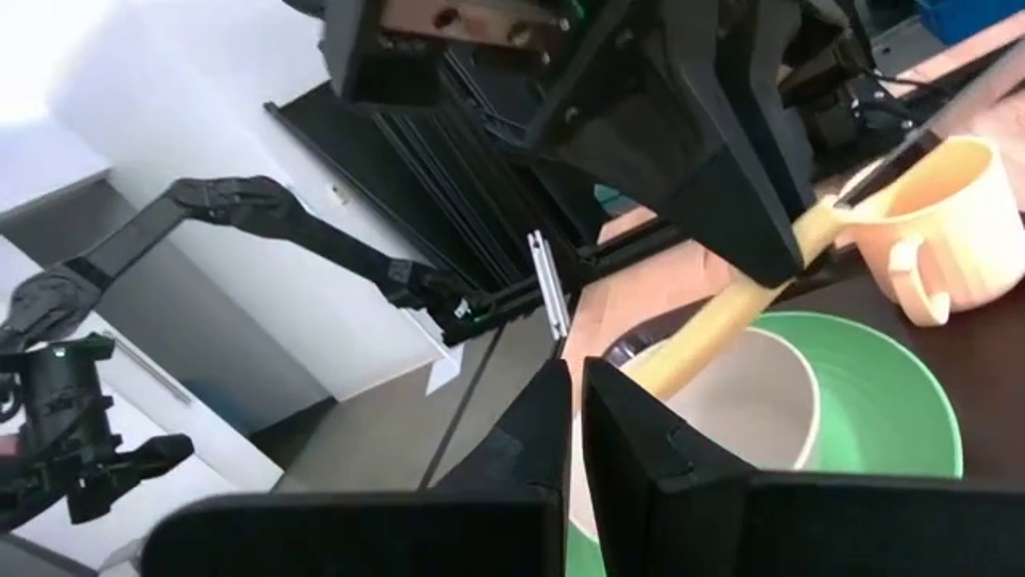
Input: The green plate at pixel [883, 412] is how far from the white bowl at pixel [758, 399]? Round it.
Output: about 0.07 meters
